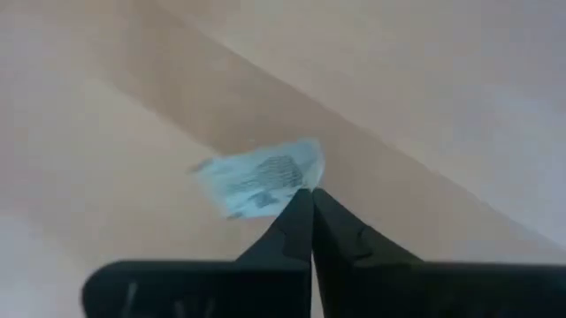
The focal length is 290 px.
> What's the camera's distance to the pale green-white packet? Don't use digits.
thirteen centimetres
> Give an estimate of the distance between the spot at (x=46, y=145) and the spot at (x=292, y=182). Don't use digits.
thirteen centimetres
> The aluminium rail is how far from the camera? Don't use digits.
not in this picture
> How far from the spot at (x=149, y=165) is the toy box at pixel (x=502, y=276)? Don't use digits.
not in the image
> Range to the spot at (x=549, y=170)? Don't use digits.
twelve centimetres
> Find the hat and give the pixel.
not visible
